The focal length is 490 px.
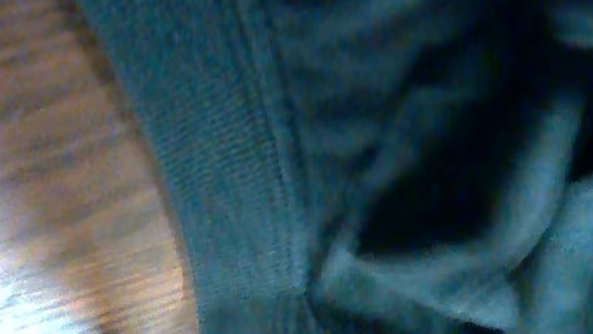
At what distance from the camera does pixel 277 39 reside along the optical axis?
3.31 inches

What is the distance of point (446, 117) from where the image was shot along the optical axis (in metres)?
0.10

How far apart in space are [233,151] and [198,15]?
0.02 meters

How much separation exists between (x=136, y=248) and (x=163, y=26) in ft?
0.13

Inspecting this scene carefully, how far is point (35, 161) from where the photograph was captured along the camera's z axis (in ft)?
0.27

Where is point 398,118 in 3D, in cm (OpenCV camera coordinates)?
(2.1, -1.0, 9.8)

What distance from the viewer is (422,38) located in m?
0.09

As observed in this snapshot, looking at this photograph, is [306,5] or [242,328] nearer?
[306,5]

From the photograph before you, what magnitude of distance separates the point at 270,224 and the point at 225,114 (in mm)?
26

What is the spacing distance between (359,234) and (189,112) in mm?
45

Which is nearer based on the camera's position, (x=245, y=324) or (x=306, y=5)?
(x=306, y=5)

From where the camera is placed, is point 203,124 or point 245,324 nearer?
point 203,124

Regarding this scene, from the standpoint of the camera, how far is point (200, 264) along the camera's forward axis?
0.327 feet

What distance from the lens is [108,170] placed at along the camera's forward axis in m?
0.09

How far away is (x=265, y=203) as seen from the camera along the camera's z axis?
3.88 inches

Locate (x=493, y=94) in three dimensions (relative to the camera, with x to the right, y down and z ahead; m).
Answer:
(0.042, -0.016, 0.100)

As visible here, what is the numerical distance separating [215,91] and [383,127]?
0.03m

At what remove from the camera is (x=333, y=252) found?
0.11 meters

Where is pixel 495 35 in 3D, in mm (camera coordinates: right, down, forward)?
(40, -27, 93)

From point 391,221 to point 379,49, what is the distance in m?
0.04

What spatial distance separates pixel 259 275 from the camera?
0.10 metres
